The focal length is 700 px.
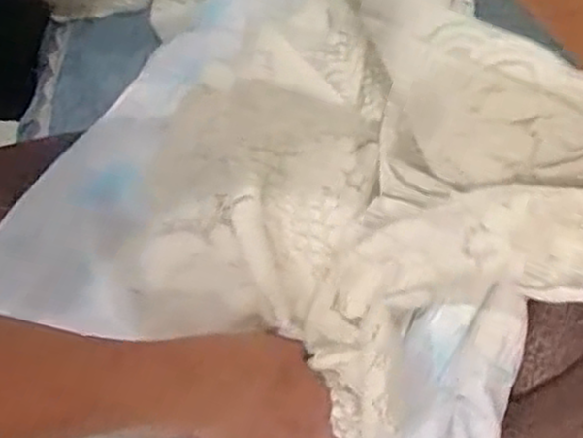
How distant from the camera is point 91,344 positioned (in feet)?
1.35

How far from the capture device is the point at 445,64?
483 mm

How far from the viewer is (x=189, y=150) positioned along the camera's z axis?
0.55 metres

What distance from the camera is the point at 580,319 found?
505 millimetres

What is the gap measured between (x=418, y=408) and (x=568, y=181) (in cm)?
18.0

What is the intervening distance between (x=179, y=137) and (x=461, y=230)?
23.9cm

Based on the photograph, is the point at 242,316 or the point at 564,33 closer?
the point at 564,33

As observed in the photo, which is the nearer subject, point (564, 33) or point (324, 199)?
point (564, 33)

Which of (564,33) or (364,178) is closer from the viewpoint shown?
(564,33)

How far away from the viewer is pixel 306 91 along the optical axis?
1.799ft

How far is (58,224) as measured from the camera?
54.5 cm

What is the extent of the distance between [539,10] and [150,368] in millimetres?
274

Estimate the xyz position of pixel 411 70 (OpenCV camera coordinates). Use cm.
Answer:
(8.9, -11.0, 50.9)

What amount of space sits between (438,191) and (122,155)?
0.25 meters

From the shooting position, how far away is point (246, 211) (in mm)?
498

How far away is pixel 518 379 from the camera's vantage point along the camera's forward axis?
1.613ft

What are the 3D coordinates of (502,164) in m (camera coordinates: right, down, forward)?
(0.141, -0.036, 0.460)

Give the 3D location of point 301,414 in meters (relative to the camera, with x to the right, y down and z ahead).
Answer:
(0.009, 0.119, 0.473)

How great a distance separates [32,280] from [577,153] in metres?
0.37

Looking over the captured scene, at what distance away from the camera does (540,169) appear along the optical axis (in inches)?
17.62

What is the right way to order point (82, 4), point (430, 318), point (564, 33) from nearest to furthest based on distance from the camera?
point (564, 33)
point (430, 318)
point (82, 4)

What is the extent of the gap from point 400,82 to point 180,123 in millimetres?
176

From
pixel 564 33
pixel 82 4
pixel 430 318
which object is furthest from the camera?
pixel 82 4
